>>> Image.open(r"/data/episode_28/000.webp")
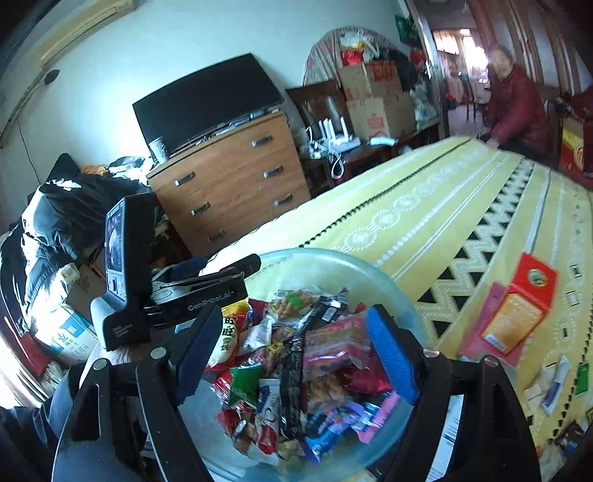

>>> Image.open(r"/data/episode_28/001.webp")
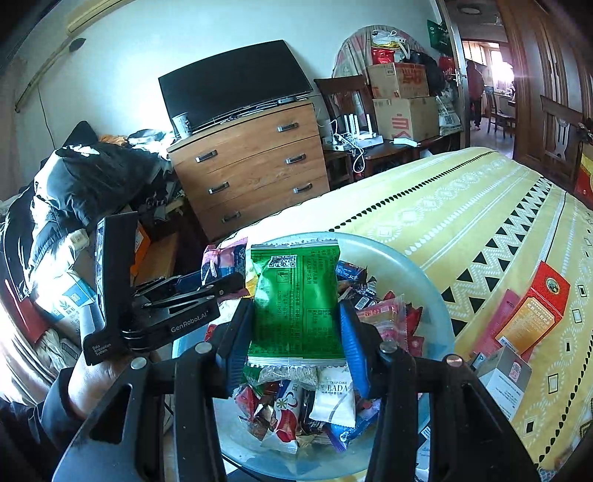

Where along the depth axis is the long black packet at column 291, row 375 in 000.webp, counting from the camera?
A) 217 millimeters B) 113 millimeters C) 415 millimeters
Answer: A
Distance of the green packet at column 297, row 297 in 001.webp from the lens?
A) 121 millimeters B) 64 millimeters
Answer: A
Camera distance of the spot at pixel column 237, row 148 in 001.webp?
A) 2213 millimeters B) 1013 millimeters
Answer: B
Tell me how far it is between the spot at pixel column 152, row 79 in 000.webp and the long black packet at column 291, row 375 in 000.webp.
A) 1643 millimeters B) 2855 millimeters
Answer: A
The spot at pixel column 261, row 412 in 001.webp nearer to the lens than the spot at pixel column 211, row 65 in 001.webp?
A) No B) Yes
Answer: B
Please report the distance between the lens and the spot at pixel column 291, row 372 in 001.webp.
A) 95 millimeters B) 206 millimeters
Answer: B
